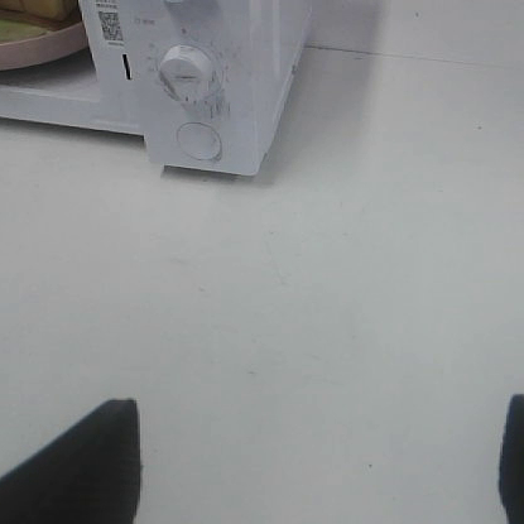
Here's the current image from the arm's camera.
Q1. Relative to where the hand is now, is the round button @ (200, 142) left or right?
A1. left

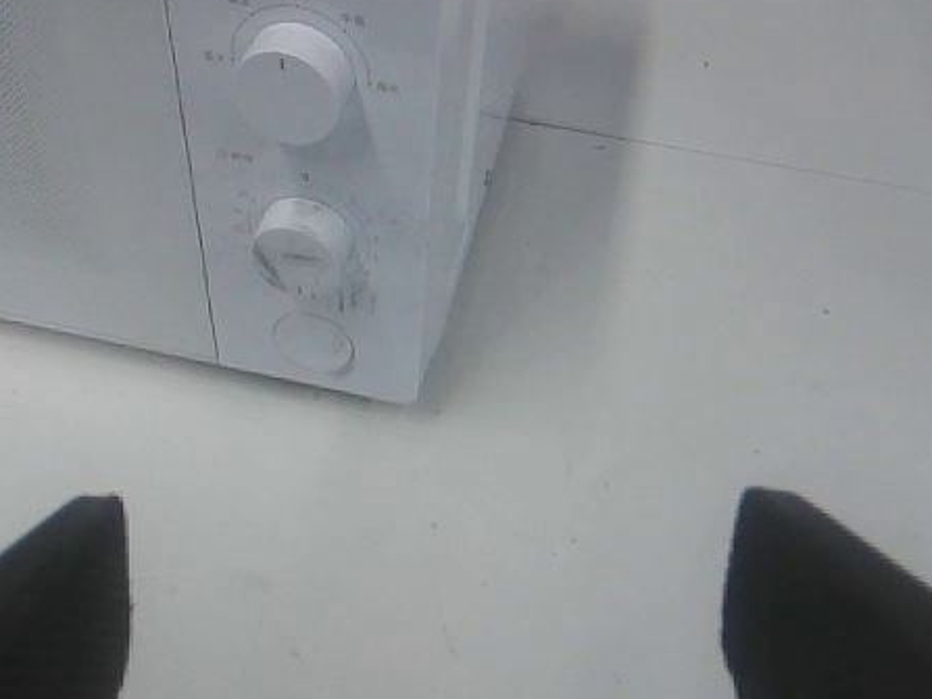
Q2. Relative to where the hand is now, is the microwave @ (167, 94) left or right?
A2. left

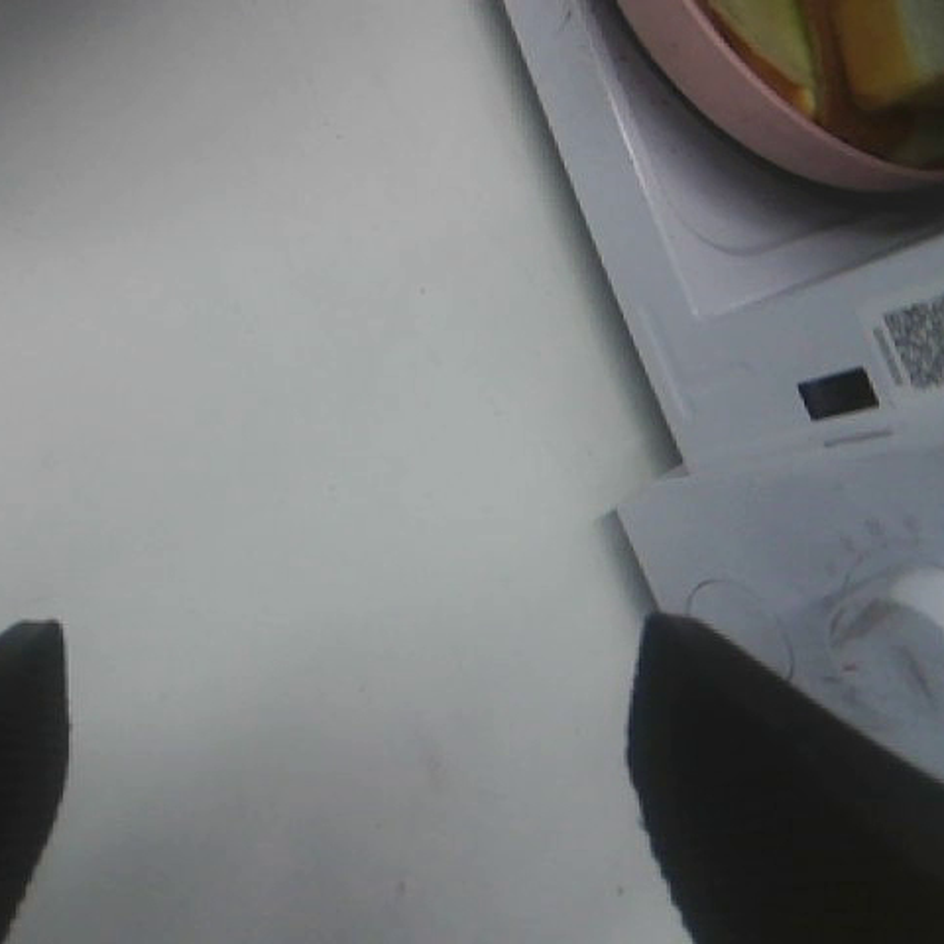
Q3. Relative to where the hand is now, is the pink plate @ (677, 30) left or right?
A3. right

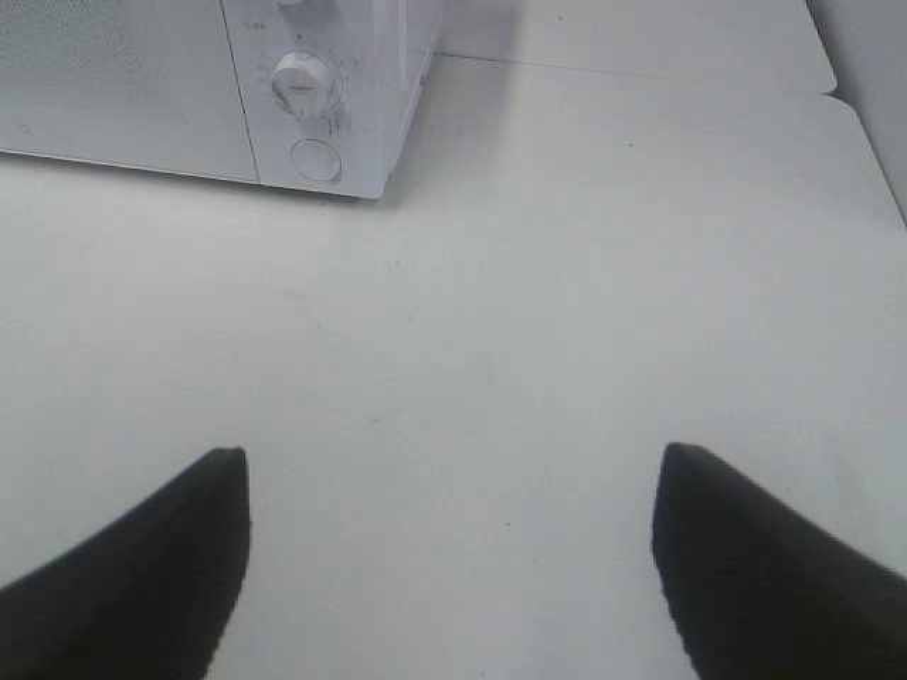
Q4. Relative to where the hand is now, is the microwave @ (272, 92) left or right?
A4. left

